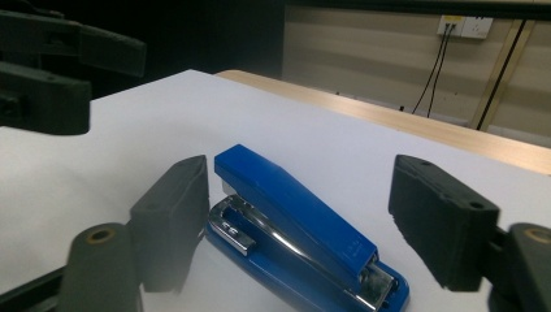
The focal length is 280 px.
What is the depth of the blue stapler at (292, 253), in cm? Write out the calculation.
Actual size ≈ 5.9 cm
Edges: (266, 285), (329, 208)
Apparent size = √((329 − 266)² + (285 − 208)²) = 99 px
Depth = focal length × actual size ÷ apparent size = 280 × 5.9 ÷ 99 = 16.7 cm
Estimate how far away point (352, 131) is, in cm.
32.0
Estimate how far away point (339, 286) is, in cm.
14.7
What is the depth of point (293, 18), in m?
1.48
